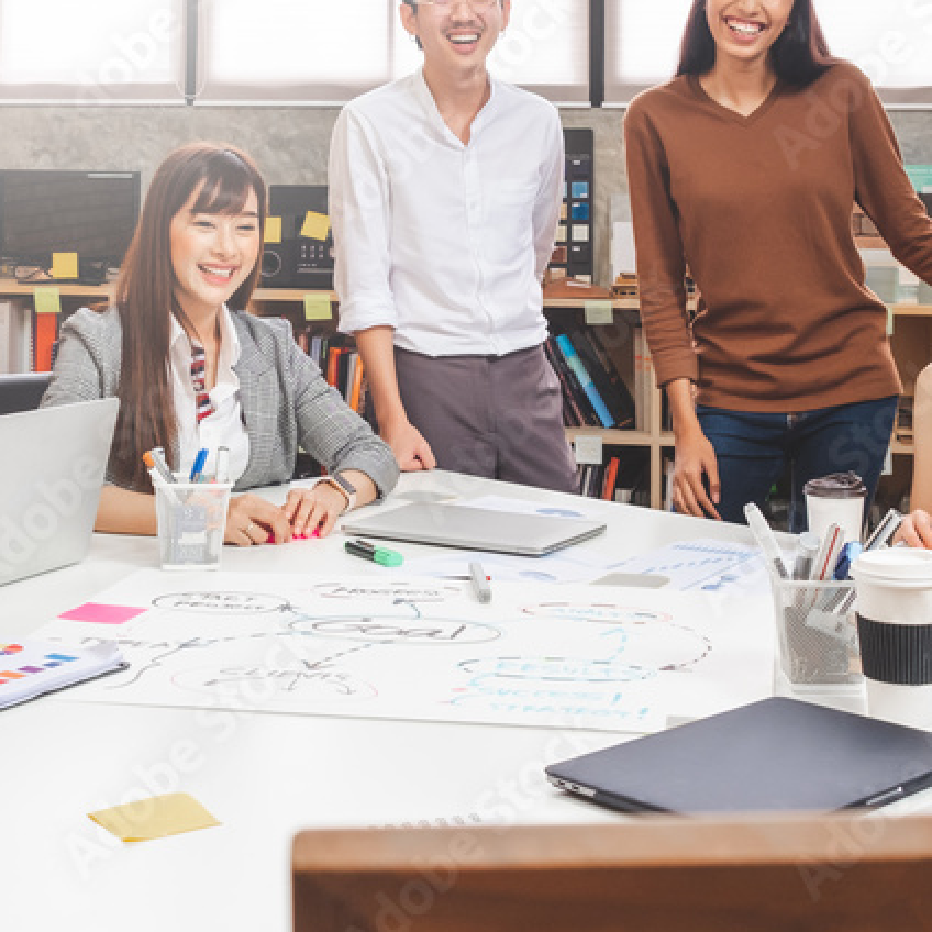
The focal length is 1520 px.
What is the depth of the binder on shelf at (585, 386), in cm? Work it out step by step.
Edges: (556, 335), (608, 428)
Actual size ≈ 33.9 cm
Size in the image = √((608 - 556)² + (428 - 335)²) = 107 px
Distance = focal length × actual size / size in the image = 1520 × 33.9 / 107 = 481.6 cm
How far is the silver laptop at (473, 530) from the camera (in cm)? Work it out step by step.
Edges: (357, 517), (578, 542)
Actual size ≈ 31.5 cm
Size in the image = √((578 - 357)² + (542 - 517)²) = 222 px
Distance = focal length × actual size / size in the image = 1520 × 31.5 / 222 = 215.7 cm
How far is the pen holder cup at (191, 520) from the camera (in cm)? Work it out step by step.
Edges: (168, 474), (168, 569)
Actual size ≈ 12.1 cm
Size in the image = 569 - 474 = 95 px
Distance = focal length × actual size / size in the image = 1520 × 12.1 / 95 = 193.6 cm
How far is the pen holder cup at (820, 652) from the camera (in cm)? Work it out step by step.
Edges: (817, 580), (817, 702)
Actual size ≈ 10.9 cm
Size in the image = 702 - 580 = 122 px
Distance = focal length × actual size / size in the image = 1520 × 10.9 / 122 = 135.8 cm
